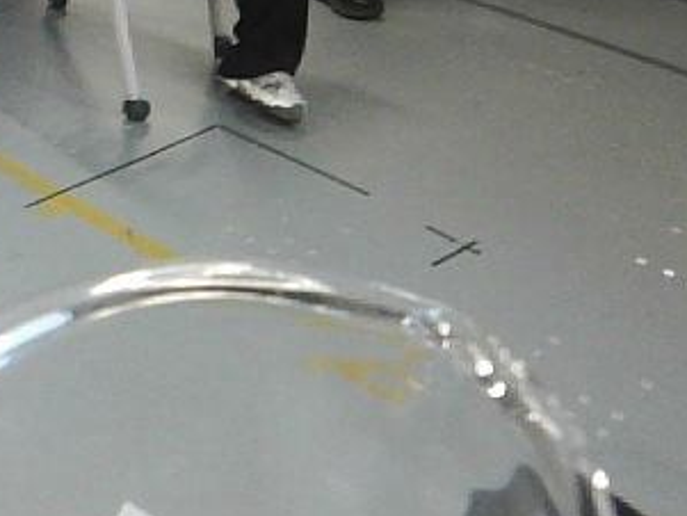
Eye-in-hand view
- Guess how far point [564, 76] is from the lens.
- It's about 2949 millimetres away.
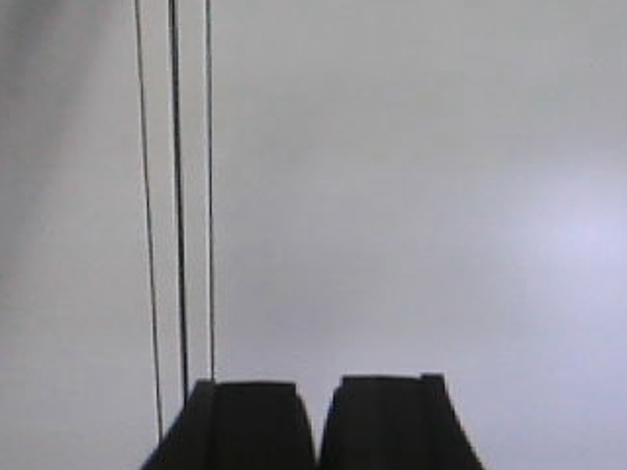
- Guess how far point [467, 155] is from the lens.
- It's about 631 millimetres away.
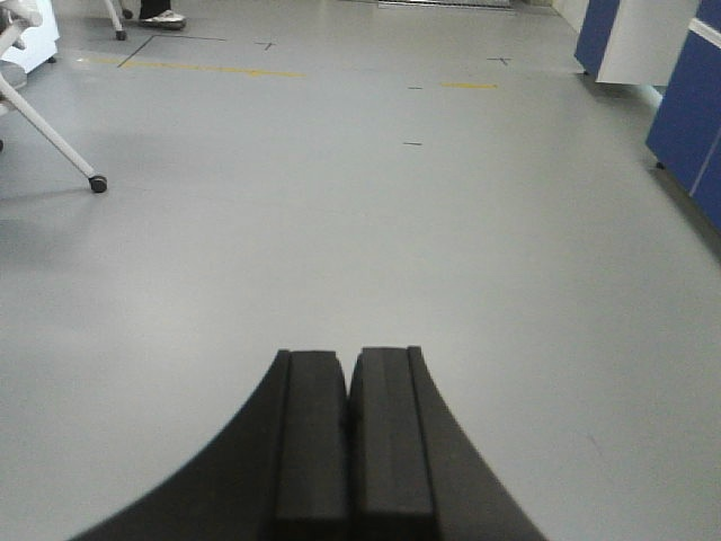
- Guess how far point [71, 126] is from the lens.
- It's about 2205 millimetres away.
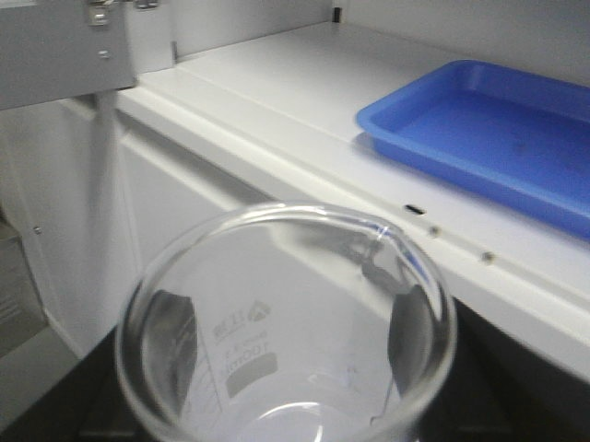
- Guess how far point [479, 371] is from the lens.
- It's about 84 millimetres away.
